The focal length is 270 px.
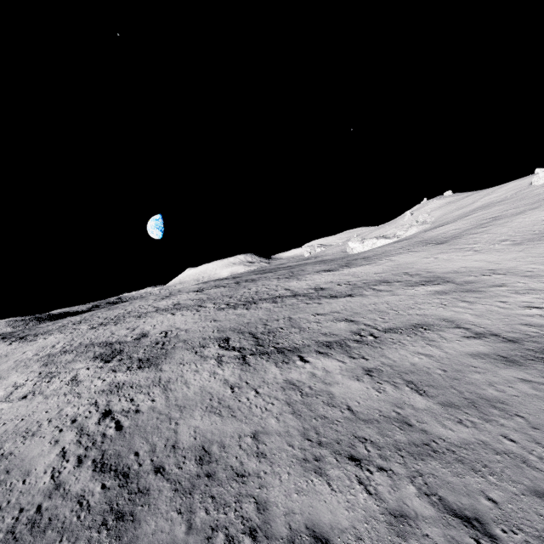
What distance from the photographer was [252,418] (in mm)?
13180

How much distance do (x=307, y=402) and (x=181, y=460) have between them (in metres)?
6.17

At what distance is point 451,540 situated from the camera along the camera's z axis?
7168 mm

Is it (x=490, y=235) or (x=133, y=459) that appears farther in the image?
(x=490, y=235)

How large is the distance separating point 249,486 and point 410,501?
5188 millimetres

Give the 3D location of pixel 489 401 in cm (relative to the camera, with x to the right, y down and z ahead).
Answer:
(946, 565, 1185)

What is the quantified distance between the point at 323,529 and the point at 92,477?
9486 mm

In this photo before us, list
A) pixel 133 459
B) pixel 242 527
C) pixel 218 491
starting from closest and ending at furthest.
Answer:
1. pixel 242 527
2. pixel 218 491
3. pixel 133 459

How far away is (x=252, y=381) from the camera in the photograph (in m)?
16.7

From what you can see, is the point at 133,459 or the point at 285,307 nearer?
the point at 133,459

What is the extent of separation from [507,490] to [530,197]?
67.9 meters

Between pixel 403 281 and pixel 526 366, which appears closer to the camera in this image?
pixel 526 366

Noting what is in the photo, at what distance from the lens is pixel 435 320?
20.6 meters

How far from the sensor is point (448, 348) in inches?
651

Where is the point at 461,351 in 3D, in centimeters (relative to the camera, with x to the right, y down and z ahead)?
(1119, 468, 1602)

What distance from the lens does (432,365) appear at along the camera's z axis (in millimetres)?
15180

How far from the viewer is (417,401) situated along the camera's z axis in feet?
41.1

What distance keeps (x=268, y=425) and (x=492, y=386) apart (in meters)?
10.7

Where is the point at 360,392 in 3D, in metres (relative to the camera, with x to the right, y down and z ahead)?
(4.52, 6.12, 13.85)

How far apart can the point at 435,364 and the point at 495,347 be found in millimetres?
4030

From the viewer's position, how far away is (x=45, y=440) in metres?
14.3

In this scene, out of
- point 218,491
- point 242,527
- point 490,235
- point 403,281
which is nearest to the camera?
point 242,527

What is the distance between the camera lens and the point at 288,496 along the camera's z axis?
898cm
